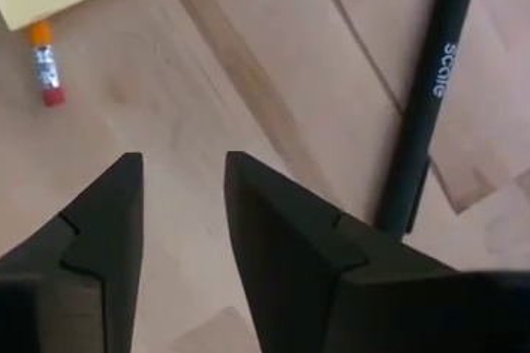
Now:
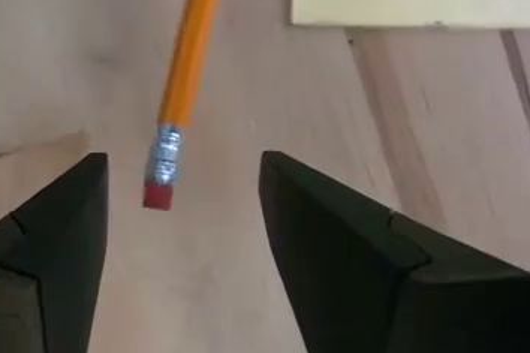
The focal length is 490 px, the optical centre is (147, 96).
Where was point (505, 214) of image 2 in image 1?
[326, 66]
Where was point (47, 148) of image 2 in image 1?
out of view
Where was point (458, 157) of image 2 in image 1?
[273, 27]
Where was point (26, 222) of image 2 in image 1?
on the gripper
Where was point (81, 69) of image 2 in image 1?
out of view
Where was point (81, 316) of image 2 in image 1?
on the gripper
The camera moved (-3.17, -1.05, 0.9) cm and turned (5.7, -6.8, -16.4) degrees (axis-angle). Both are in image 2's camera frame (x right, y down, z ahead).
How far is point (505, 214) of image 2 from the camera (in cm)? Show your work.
Match in image 1: (326, 66)
Lens distortion: small
Corrected for the turn = (326, 66) rotated by (-5.7, 6.8, 16.4) degrees = (390, 177)
Shift in x = 390 - 505 = -115 px
Pixels from centre = 390 - 147 = 243 px
Depth = (focal length · move right - pixels from centre · move ahead) / shift = (490 · (-3.17) - 243 · 0.9) / (-115) = (-1553.3 - 218.7) / (-115) = -1772 / (-115) = 15.4 cm
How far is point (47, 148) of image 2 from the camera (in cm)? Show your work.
Match in image 1: out of view, so can't triangulate
Depth ≈ 15.9 cm
